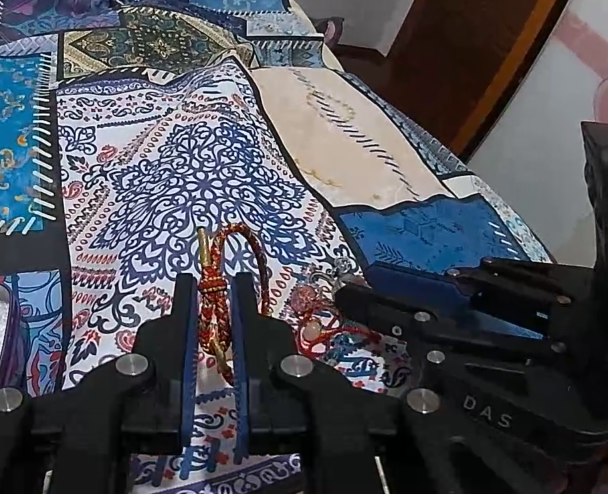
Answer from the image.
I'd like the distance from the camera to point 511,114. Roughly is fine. 45 in
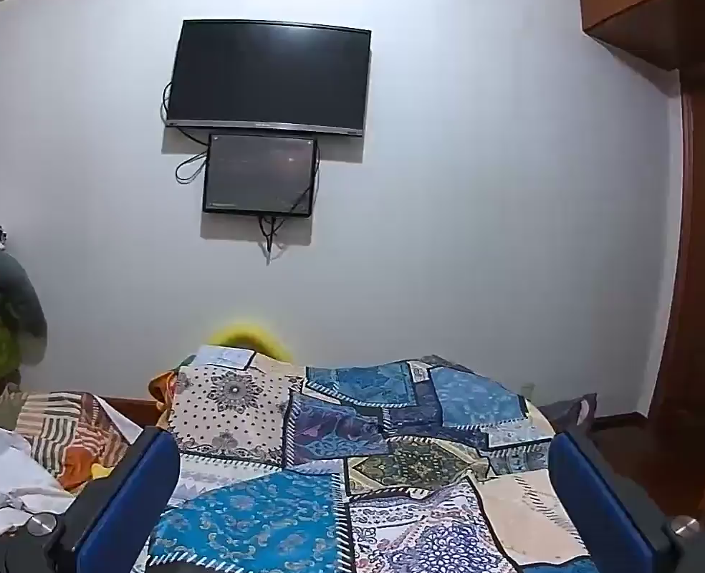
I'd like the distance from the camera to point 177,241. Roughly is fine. 62 in
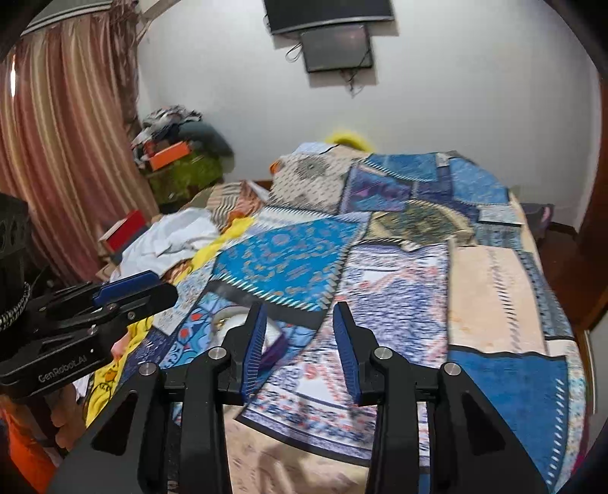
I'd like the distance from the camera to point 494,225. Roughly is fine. 17 in
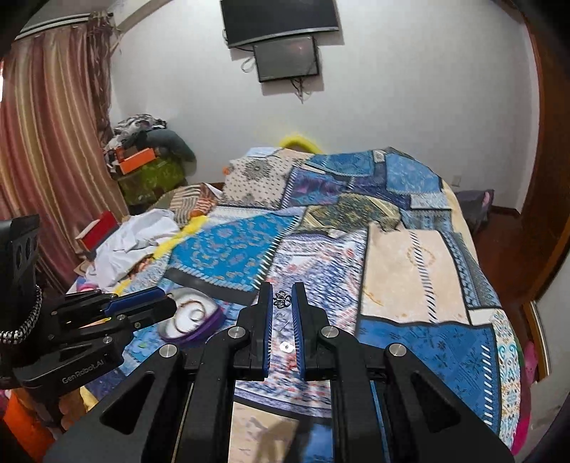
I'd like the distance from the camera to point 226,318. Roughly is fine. 12 in
